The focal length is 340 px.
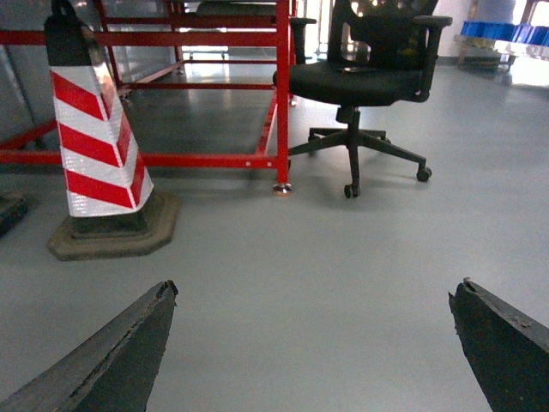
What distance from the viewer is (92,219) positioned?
103.1 centimetres

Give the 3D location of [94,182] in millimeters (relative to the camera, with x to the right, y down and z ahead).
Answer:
(-532, -89, 986)

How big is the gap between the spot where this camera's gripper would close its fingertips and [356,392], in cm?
68.0

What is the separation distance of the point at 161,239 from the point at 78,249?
0.235m

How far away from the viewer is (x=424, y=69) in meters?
1.198

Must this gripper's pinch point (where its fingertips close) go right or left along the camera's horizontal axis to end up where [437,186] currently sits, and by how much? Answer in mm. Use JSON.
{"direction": "right", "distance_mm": 643}

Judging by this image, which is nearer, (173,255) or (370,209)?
(173,255)

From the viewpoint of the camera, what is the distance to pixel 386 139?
1.773 metres

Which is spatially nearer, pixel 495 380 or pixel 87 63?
pixel 495 380

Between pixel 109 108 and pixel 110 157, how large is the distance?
0.134 metres

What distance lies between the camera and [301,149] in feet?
4.887

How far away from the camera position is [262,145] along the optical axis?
1433mm

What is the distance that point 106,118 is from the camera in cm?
92.5

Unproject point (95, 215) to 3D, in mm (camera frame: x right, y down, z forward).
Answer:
(-550, 5, 1023)

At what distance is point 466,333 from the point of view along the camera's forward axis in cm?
9.2

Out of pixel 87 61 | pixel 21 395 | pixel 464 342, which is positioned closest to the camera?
pixel 21 395

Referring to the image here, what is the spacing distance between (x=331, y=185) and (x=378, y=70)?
474mm

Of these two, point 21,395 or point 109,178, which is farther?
point 109,178

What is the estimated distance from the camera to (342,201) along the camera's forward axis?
1302 mm

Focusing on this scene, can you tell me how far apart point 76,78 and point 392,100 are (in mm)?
914

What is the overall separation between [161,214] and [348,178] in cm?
77.8

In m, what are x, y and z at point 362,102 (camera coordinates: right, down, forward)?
(0.271, -0.362, 1.117)

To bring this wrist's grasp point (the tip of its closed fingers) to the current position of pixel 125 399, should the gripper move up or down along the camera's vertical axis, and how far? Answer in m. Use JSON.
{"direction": "down", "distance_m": 0.020}

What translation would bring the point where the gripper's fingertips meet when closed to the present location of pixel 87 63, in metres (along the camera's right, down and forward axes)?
(-0.497, -0.406, 0.768)

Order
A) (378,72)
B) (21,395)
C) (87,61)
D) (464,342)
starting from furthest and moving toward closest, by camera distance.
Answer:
1. (378,72)
2. (87,61)
3. (464,342)
4. (21,395)

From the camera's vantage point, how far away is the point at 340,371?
2.346 feet

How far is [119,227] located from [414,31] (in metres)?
1.290
